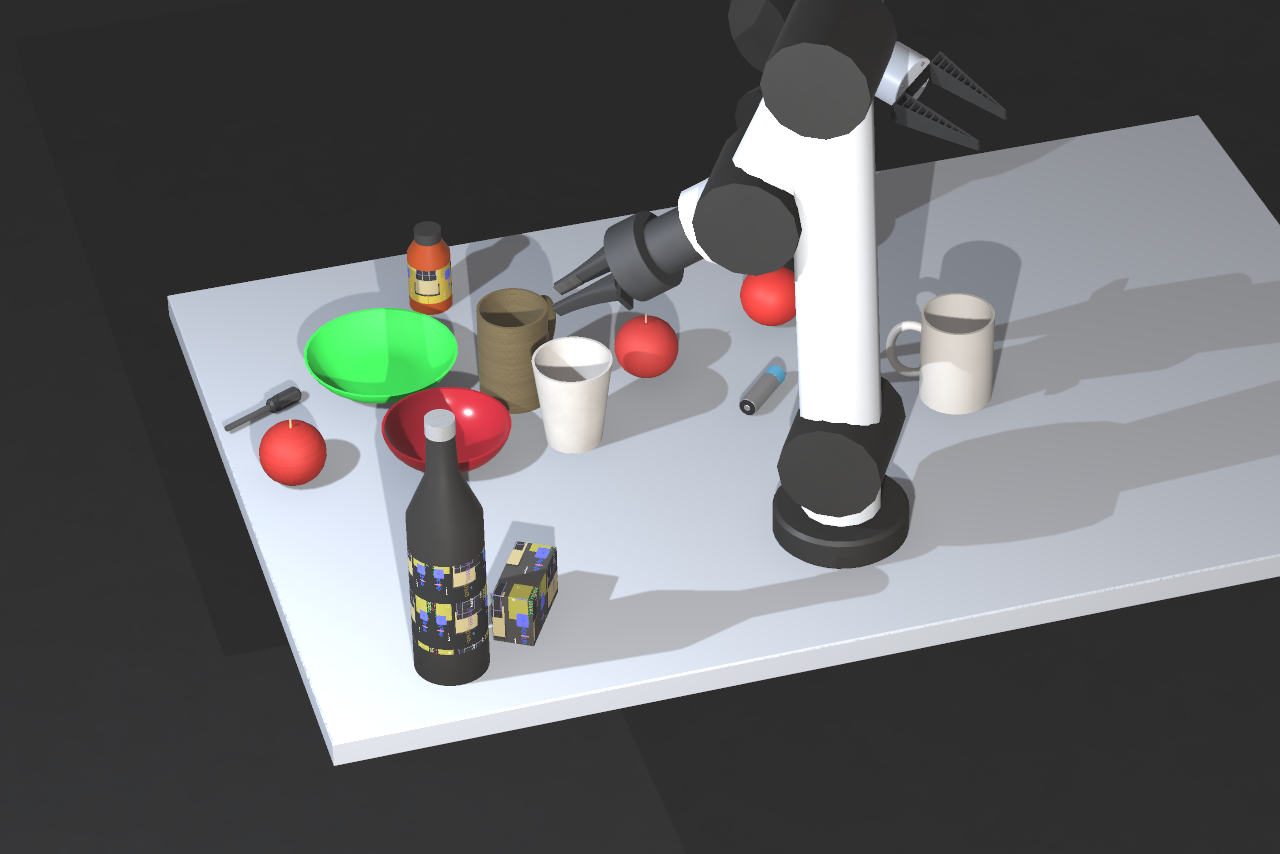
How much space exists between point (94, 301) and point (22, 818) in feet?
3.653

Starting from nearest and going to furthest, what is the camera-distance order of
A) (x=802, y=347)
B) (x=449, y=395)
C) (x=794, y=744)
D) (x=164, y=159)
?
(x=802, y=347) < (x=449, y=395) < (x=794, y=744) < (x=164, y=159)

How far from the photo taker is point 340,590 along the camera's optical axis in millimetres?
4519

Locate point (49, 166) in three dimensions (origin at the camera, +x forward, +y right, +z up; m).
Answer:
(6.638, -0.883, 0.389)

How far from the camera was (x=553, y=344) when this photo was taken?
15.400 ft

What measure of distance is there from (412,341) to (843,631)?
0.671 meters

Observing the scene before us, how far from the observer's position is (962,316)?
4.762m

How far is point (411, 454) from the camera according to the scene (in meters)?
4.695

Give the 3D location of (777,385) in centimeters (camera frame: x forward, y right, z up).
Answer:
(477.7, 14.8, 4.5)

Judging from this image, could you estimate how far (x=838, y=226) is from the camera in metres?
4.321

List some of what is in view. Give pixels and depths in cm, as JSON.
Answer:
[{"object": "box", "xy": [524, 593], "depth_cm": 441.6}, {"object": "bowl", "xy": [472, 422], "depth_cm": 472.8}]

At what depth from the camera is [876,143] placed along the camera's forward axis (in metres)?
6.656

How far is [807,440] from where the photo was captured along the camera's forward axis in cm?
445.9

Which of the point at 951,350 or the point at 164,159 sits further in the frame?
the point at 164,159

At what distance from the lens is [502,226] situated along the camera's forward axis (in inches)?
255.53

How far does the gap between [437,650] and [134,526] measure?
5.344ft

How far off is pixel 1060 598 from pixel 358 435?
782mm

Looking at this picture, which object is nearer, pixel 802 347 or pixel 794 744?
pixel 802 347
